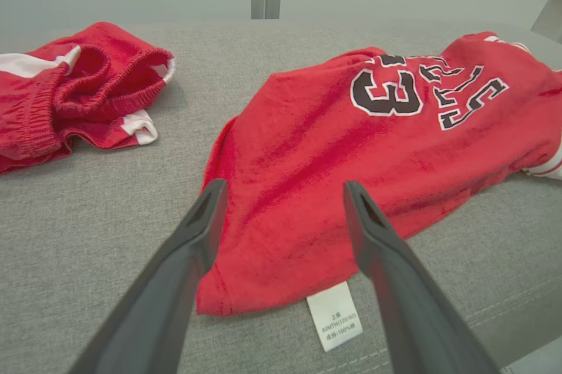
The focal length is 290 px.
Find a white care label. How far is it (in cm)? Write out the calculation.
Pixel: (334, 315)
Edges: (314, 324), (356, 309)
Apparent size = √((356 − 314)² + (324 − 309)²) = 45 px
Real size ≈ 2.6 cm
Distance = focal length × real size ÷ apparent size = 290 × 2.6 ÷ 45 = 16.8 cm
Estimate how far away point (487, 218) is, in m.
0.22
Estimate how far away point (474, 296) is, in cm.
18.8
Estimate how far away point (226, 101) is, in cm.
26.5
